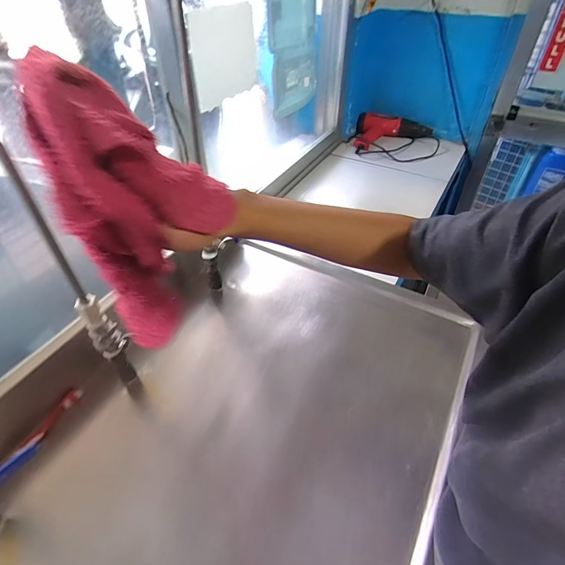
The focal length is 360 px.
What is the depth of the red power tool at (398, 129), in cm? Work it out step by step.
Edges: (353, 144), (432, 129)
True size across the line of sight ≈ 29.2 cm
Size in pixels = √((432 − 353)² + (144 − 129)²) = 80 px
Depth = focal length × true size / size in pixels = 360 × 29.2 / 80 = 131.4 cm
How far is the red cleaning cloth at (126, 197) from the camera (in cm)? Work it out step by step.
Edges: (19, 59), (179, 323)
True size across the line of sight ≈ 22.0 cm
Size in pixels = √((179 − 19)² + (323 − 59)²) = 309 px
Depth = focal length × true size / size in pixels = 360 × 22.0 / 309 = 25.6 cm
